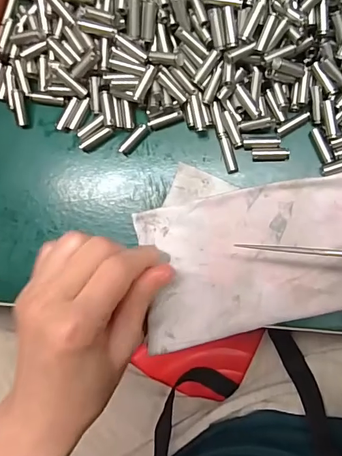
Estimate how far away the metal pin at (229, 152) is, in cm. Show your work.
Opposite edges: (223, 134), (233, 174)
Physical span ≈ 2.8 cm
Span in pixels = √((233 - 223)² + (174 - 134)²) = 41 px
Focal length ≈ 410 px
Depth = focal length · physical span / span in pixels = 410 · 2.8 / 41 = 28.0 cm
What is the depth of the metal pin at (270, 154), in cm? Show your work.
Opposite edges: (251, 155), (289, 154)
Physical span ≈ 2.5 cm
Span in pixels = √((289 - 251)² + (155 - 154)²) = 38 px
Depth = focal length · physical span / span in pixels = 410 · 2.5 / 38 = 27.0 cm
